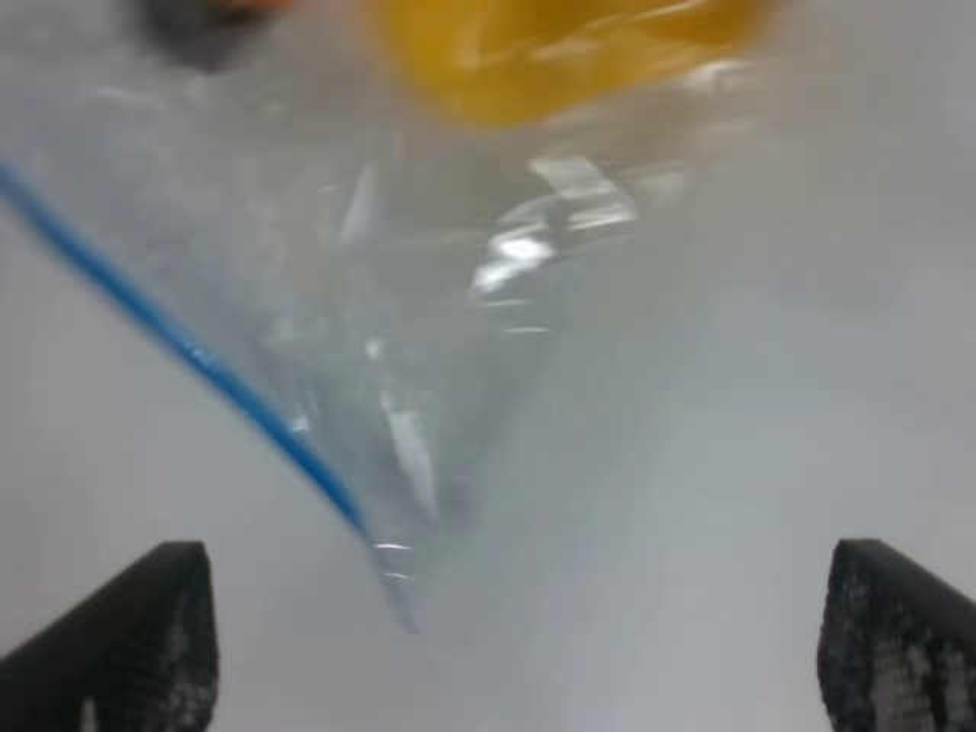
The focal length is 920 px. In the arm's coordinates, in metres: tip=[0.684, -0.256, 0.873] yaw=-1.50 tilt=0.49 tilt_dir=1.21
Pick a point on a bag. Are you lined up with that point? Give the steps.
Bag: pixel (459, 307)
Going straight down, the gripper lands at: (736, 393)
Gap right in the picture ≈ -0.092 m
Gap up in the picture ≈ 0.017 m
Picture right, in the arm's axes = (cos(yaw), sin(yaw)) = (cos(-1.50), sin(-1.50)) = (0.071, -0.997)
Picture up, in the arm's axes = (-sin(yaw), cos(yaw)) = (0.997, 0.071)
Move = gap right * picture right + gap up * picture up = -0.092 * (0.071, -0.997) + 0.017 * (0.997, 0.071) = (0.010, 0.093) m
Target = tip + move = (0.684, -0.256) + (0.010, 0.093) = (0.694, -0.163) m
Length of the move = sqrt(0.010^2 + 0.093^2) = 0.094 m
Lined up (within 0.02 m)? 0.094 >= 0.02, so no
